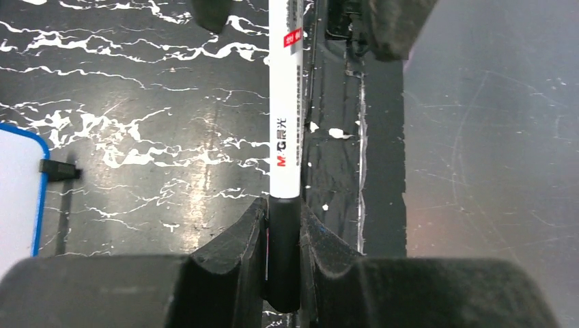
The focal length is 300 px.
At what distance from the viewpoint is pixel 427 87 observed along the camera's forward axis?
1.257 feet

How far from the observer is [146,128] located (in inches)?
13.01

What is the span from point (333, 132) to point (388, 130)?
0.07m

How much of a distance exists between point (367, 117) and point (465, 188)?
147mm

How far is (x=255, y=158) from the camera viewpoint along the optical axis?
13.22 inches

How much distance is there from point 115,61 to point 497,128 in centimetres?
48.6

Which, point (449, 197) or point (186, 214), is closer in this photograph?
point (186, 214)

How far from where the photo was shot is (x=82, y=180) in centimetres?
31.0

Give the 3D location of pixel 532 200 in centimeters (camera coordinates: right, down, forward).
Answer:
(31.0, 4.2, 36.4)

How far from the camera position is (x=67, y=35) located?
34.6 cm

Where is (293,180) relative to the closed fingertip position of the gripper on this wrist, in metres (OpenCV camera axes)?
(0.005, -0.014, -0.056)

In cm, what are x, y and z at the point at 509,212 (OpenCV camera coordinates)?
(27.5, 5.6, 35.6)

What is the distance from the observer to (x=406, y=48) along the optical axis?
70 mm

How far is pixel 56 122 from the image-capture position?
1.054 feet

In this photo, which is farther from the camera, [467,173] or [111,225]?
[467,173]

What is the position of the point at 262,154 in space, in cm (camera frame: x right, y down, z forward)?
(-2.5, -1.4, 33.8)

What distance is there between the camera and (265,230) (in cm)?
9.6

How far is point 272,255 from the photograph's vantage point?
0.331 ft

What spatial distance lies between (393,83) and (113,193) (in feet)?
1.17

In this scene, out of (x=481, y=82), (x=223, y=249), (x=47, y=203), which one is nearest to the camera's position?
(x=223, y=249)

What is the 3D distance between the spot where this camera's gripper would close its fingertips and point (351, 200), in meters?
0.20

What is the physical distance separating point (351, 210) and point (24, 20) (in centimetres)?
44.4

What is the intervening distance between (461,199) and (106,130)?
42.0cm

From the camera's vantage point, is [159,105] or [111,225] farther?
[159,105]

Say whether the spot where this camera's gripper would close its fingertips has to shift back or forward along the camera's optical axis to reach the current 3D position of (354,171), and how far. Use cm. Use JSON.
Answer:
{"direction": "forward", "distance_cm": 19.7}

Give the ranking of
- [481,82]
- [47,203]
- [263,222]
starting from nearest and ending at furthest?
1. [263,222]
2. [47,203]
3. [481,82]

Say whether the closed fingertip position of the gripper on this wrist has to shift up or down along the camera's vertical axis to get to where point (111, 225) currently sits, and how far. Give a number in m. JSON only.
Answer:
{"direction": "down", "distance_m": 0.043}
